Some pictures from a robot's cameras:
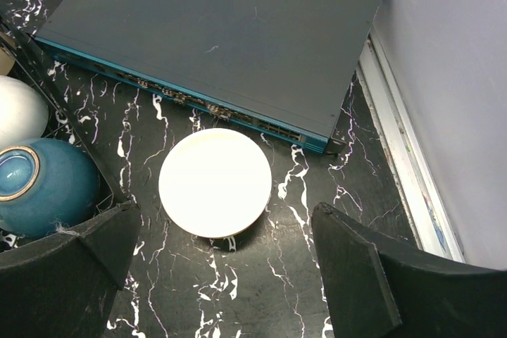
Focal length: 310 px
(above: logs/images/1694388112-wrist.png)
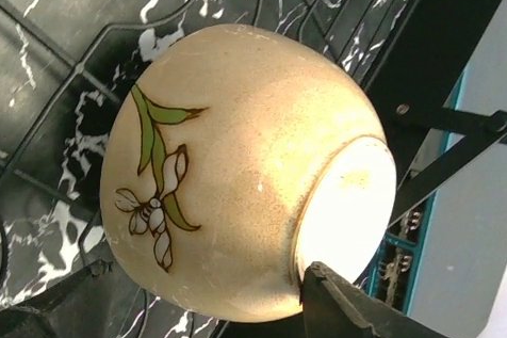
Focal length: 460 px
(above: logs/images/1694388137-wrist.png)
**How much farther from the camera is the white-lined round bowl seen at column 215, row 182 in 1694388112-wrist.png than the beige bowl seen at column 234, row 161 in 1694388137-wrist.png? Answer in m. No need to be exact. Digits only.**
0.19

